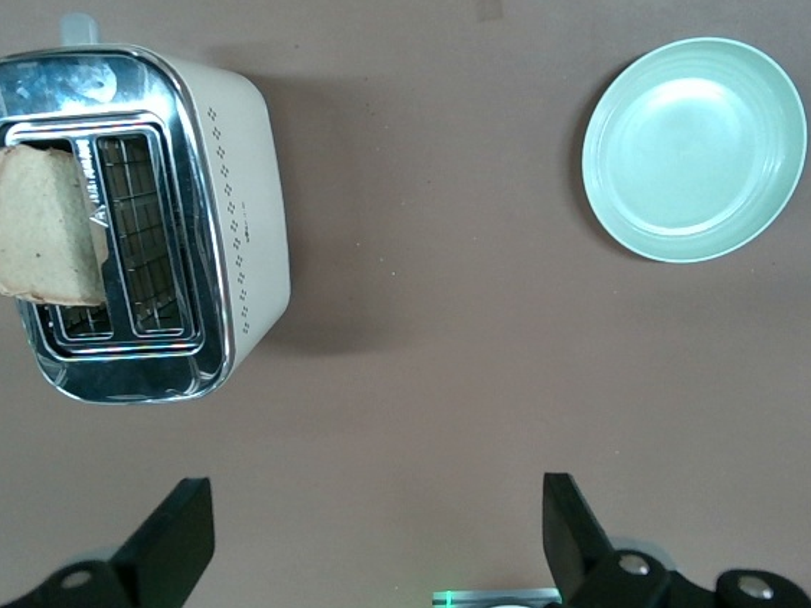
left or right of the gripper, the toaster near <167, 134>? left
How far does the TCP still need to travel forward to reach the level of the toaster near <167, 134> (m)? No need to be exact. 0.21
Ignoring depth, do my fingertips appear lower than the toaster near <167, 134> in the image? yes
